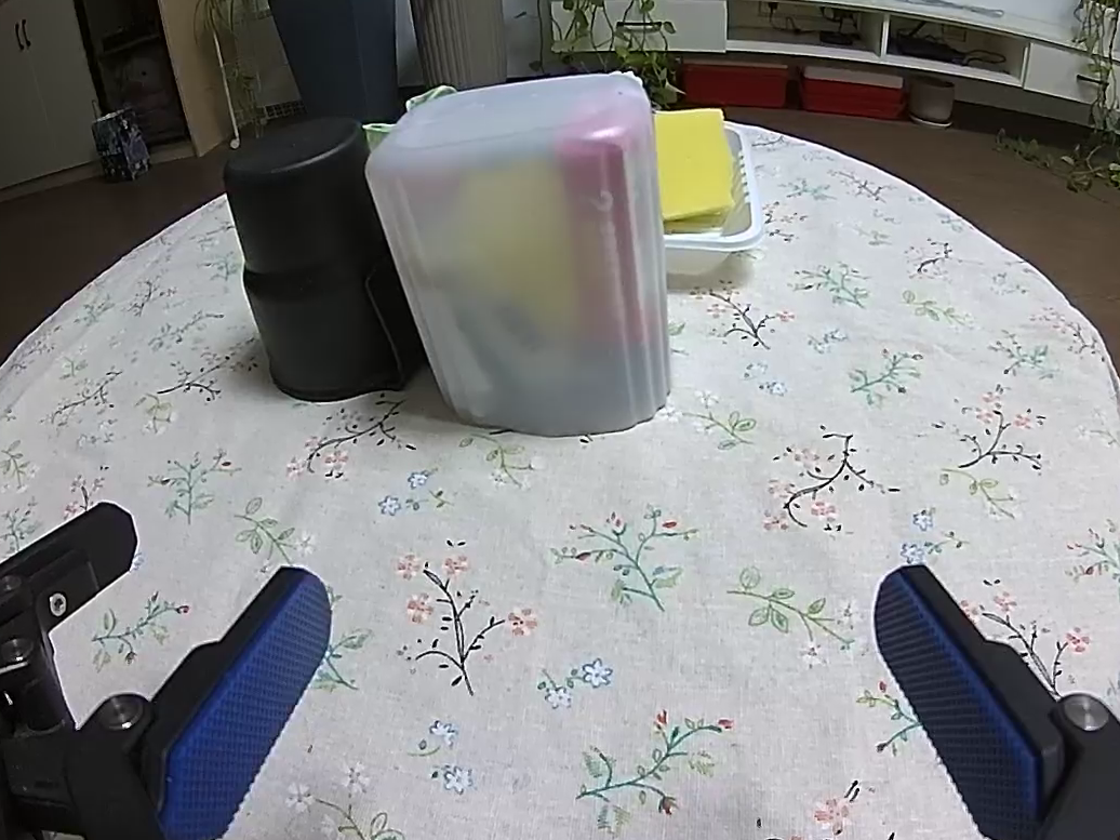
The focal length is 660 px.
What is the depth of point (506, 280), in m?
0.230
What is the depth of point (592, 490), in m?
0.248
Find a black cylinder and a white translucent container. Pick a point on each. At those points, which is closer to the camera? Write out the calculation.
Black cylinder: at (324, 293), depth ≈ 26.6 cm
White translucent container: at (517, 200), depth ≈ 21.2 cm
Compare the depths: 21.2 < 26.6
Answer: white translucent container
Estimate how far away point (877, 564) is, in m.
0.213
